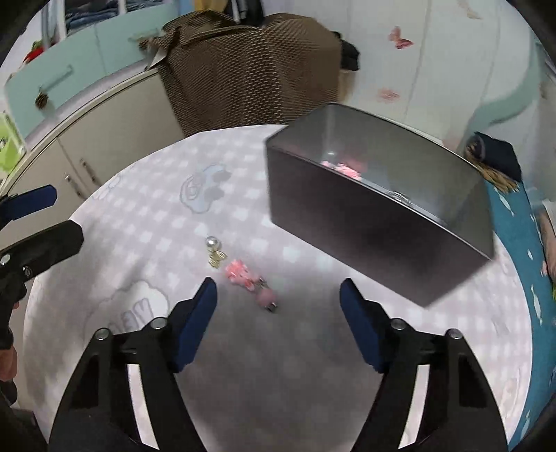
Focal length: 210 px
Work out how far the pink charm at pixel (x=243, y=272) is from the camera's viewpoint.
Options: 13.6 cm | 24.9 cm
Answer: 13.6 cm
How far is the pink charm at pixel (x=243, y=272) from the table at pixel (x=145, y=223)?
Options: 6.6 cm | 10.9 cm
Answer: 10.9 cm
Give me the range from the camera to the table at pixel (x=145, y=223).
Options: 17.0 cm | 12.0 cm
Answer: 17.0 cm
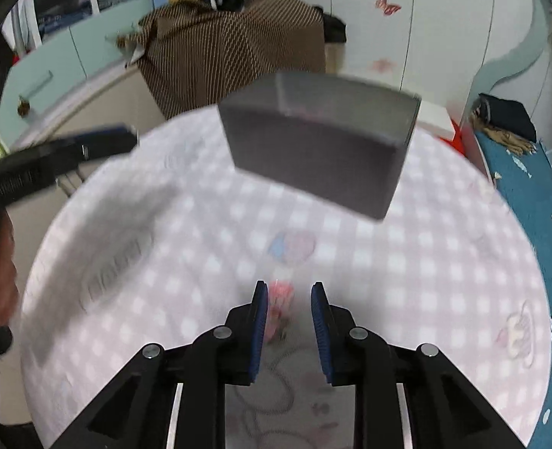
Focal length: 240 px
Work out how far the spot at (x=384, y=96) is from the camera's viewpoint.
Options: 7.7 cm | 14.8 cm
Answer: 14.8 cm
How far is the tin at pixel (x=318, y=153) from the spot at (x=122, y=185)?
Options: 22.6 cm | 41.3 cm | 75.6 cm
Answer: 22.6 cm
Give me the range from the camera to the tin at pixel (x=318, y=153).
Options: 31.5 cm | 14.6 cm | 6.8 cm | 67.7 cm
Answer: 14.6 cm
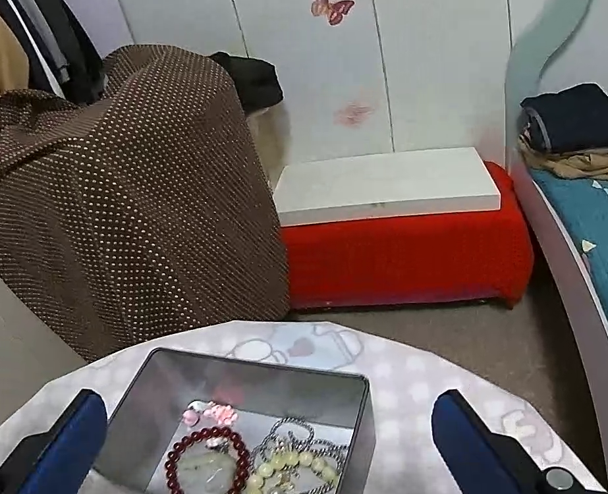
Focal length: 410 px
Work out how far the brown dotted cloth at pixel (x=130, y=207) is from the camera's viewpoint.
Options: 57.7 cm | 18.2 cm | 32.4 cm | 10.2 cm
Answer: 57.7 cm
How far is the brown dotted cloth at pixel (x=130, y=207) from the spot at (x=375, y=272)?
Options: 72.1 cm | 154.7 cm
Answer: 72.1 cm
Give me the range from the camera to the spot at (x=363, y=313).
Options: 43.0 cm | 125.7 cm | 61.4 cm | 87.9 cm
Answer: 125.7 cm
